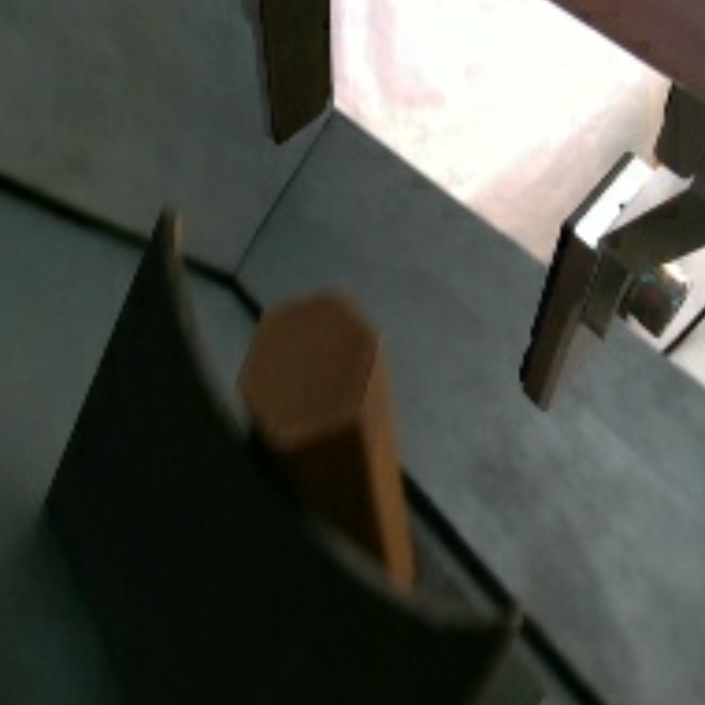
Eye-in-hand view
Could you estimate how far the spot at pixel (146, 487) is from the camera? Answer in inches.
5.8

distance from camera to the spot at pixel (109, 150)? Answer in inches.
15.0

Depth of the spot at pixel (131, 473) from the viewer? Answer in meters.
0.152

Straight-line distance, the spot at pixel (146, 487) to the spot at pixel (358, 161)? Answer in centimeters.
43.8

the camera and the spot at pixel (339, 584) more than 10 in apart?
no

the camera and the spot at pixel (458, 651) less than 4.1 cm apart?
no

